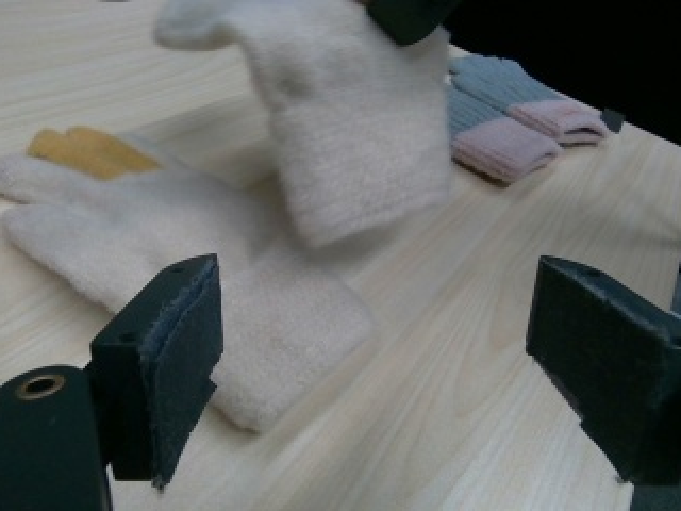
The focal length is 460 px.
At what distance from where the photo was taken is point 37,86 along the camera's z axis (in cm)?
29.0

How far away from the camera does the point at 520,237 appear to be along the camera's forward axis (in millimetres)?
276

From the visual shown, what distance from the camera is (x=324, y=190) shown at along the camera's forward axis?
179 millimetres

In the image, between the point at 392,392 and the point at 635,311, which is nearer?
the point at 635,311

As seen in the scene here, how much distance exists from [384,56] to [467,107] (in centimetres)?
21.3

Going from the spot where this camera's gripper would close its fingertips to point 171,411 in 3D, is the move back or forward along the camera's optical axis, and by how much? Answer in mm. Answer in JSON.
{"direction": "back", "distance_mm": 39}

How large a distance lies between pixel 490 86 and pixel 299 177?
0.986 feet

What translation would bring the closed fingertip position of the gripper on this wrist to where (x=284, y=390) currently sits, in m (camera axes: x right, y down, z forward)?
(-0.028, 0.039, 0.045)

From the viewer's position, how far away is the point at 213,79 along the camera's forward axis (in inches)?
13.47

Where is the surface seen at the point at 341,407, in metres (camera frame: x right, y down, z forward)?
(0.000, 0.058, 0.177)

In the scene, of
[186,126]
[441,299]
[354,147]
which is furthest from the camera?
[186,126]

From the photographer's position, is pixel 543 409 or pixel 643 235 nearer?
pixel 543 409

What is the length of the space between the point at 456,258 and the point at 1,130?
26.0 centimetres

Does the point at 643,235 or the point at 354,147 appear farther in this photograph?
the point at 643,235

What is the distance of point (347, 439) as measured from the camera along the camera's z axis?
0.17m

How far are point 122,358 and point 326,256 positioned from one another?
0.553ft

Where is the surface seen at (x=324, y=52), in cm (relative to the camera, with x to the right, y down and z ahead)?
(-0.6, -7.3, 16.5)

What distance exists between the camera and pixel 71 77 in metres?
0.30

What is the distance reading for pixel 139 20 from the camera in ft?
1.28

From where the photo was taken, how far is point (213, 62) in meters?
0.36

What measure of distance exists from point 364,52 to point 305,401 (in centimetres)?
13.2

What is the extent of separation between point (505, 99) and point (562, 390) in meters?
0.35

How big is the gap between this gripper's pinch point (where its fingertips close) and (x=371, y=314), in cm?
8.7

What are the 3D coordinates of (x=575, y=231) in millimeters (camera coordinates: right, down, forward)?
(149, -15, 292)

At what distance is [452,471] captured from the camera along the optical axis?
0.17m

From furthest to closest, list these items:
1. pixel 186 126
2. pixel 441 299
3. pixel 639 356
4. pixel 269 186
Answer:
1. pixel 186 126
2. pixel 269 186
3. pixel 441 299
4. pixel 639 356

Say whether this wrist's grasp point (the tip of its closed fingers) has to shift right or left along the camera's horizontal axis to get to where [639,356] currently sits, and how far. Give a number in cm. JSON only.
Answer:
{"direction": "right", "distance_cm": 3.8}
